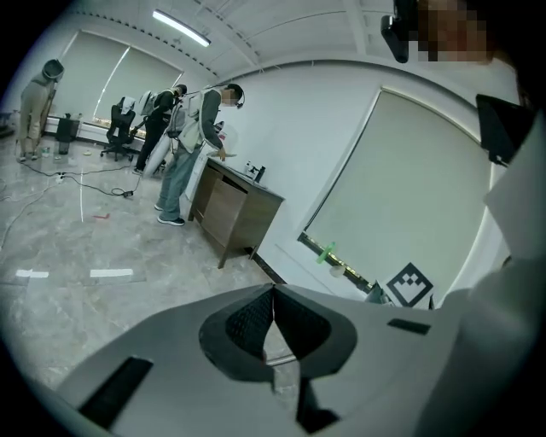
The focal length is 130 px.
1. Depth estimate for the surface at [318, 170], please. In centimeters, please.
about 108.5 centimeters
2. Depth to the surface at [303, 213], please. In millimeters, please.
about 1151 millimeters
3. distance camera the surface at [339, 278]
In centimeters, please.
about 101.7 centimeters
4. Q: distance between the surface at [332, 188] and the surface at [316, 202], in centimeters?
about 24.8 centimeters
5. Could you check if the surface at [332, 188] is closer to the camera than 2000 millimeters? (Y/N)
Y
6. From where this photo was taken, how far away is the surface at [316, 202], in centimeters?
about 114.2 centimeters
